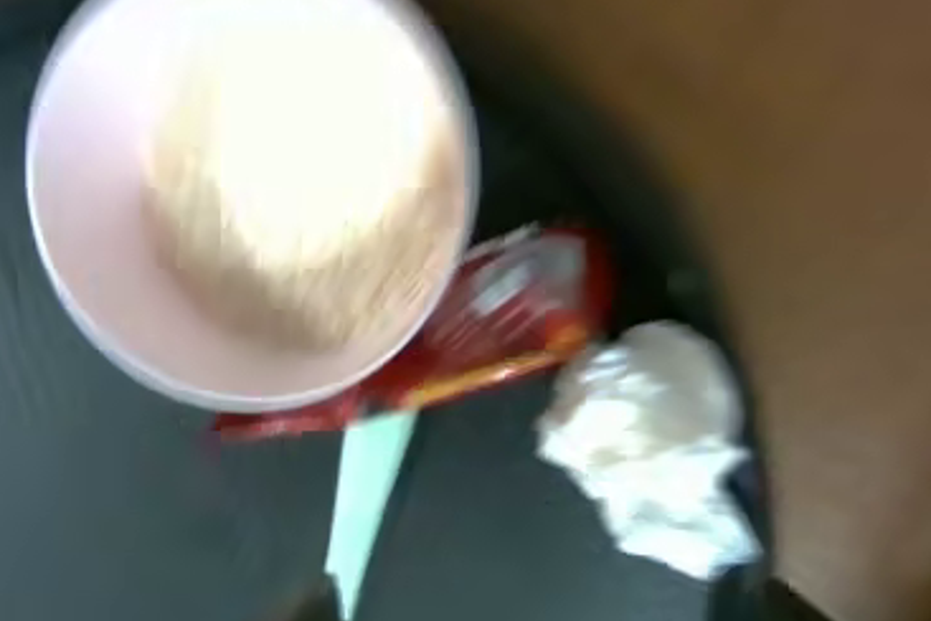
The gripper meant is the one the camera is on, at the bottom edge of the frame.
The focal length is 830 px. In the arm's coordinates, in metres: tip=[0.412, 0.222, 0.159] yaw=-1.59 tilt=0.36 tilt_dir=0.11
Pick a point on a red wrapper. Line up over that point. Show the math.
Red wrapper: at (521, 315)
Spot straight below the gripper: (563, 404)
Gap right in the image ≈ -0.011 m
Gap up in the image ≈ 0.025 m
Image right, in the arm's axes = (cos(yaw), sin(yaw)) = (cos(-1.59), sin(-1.59)) = (-0.019, -1.000)
Image up, in the arm's axes = (-sin(yaw), cos(yaw)) = (1.000, -0.019)
Move = gap right · image right + gap up · image up = -0.011 · (-0.019, -1.000) + 0.025 · (1.000, -0.019) = (0.025, 0.011) m
Target = tip + move = (0.412, 0.222) + (0.025, 0.011) = (0.437, 0.233) m
Distance to move = √(0.025² + 0.011²) = 0.027 m
Lined up to begin with (within 0.02 m)? 0.027 ≥ 0.02, so no
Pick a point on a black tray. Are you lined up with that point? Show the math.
Black tray: at (19, 551)
Spot straight below the gripper: (563, 404)
Gap right in the image ≈ -0.189 m
Gap up in the image ≈ -0.063 m
Image right, in the arm's axes = (cos(yaw), sin(yaw)) = (cos(-1.59), sin(-1.59)) = (-0.019, -1.000)
Image up, in the arm's axes = (-sin(yaw), cos(yaw)) = (1.000, -0.019)
Move = gap right · image right + gap up · image up = -0.189 · (-0.019, -1.000) + (-0.063) · (1.000, -0.019) = (-0.059, 0.190) m
Target = tip + move = (0.412, 0.222) + (-0.059, 0.190) = (0.353, 0.412) m
Distance to move = √((-0.059)² + 0.190²) = 0.199 m
Lined up (within 0.02 m)? 0.199 ≥ 0.02, so no
